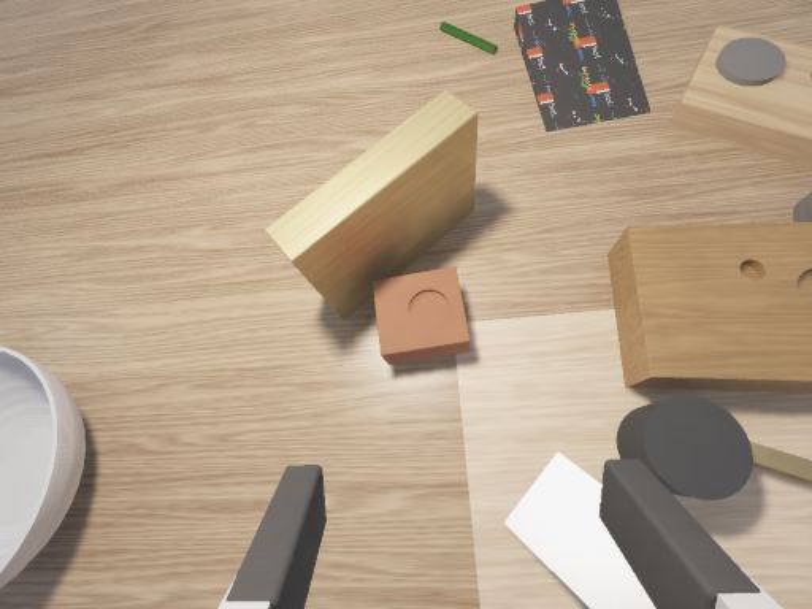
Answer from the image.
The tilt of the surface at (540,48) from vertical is 81°.
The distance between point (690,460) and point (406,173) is 231 mm.
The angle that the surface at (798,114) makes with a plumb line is 90°.
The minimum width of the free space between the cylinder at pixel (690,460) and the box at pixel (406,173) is 193 mm.
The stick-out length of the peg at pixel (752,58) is 6 mm.
